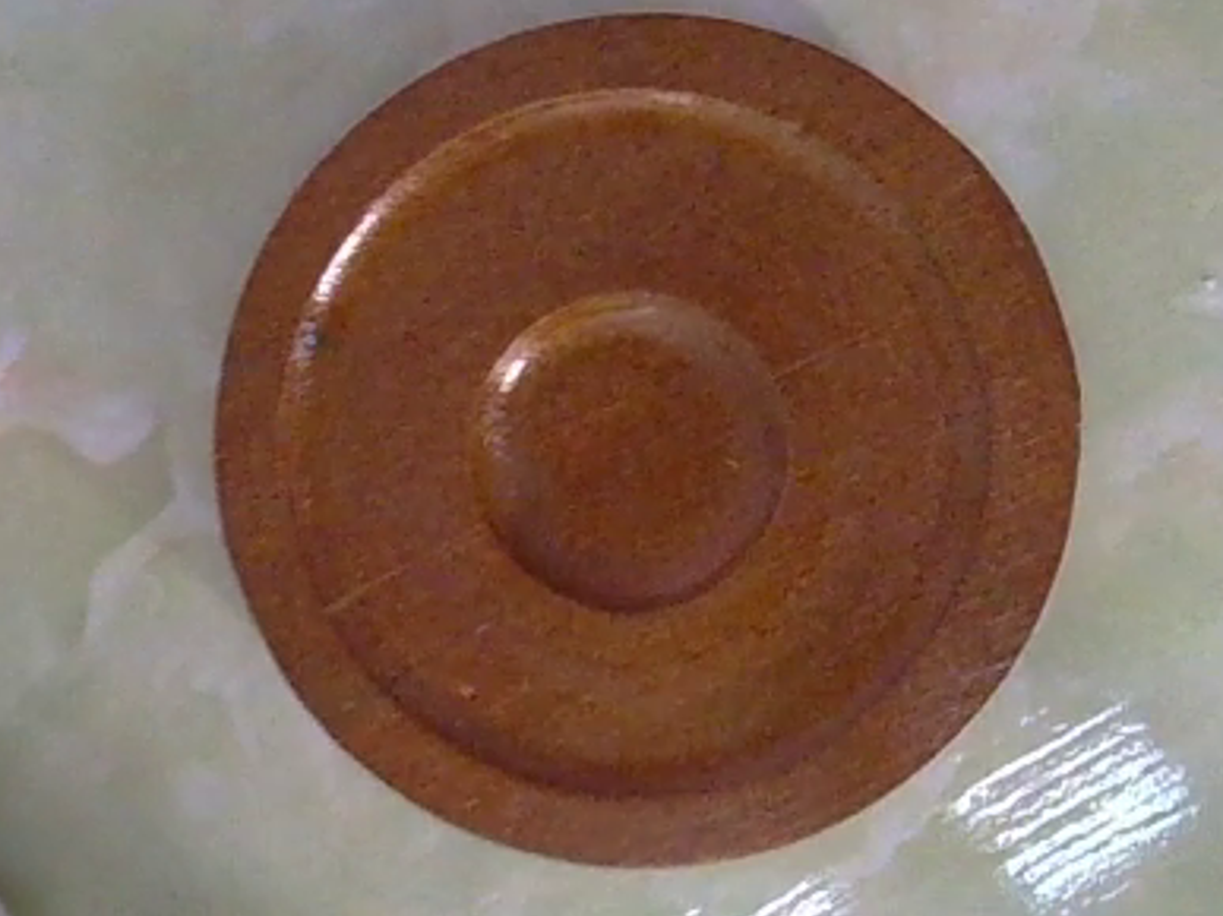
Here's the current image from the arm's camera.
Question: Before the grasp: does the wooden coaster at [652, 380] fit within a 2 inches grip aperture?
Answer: no

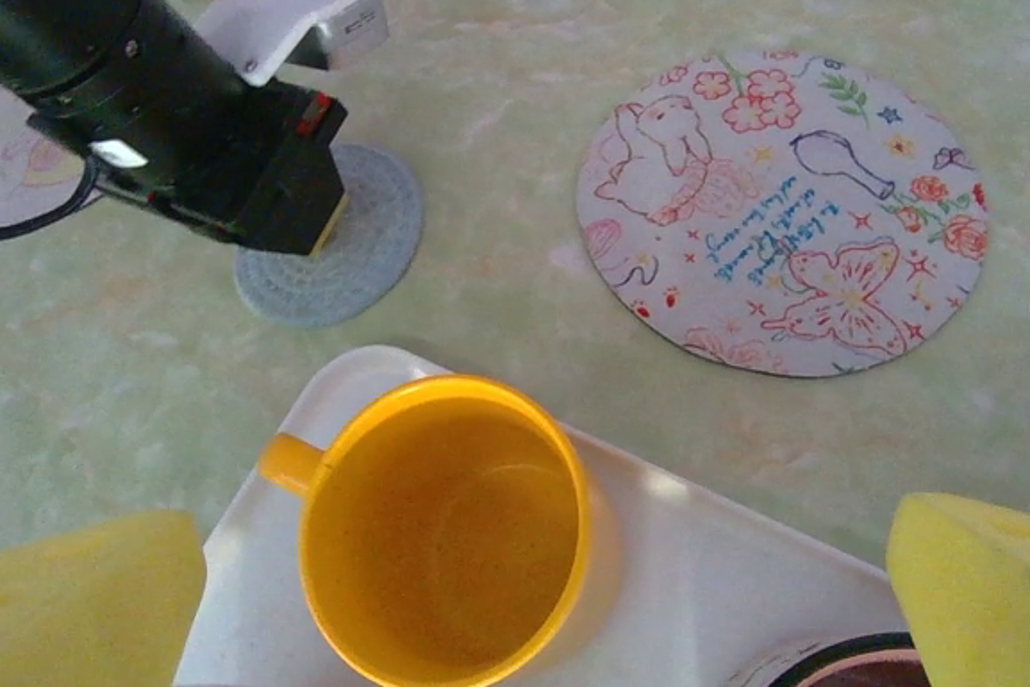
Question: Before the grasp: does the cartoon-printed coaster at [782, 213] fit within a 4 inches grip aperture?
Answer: no

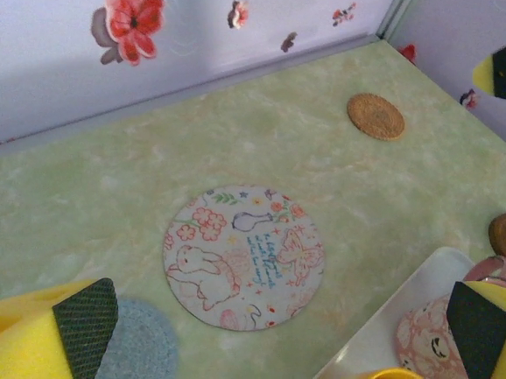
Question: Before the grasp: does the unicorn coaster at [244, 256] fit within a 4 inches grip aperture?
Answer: no

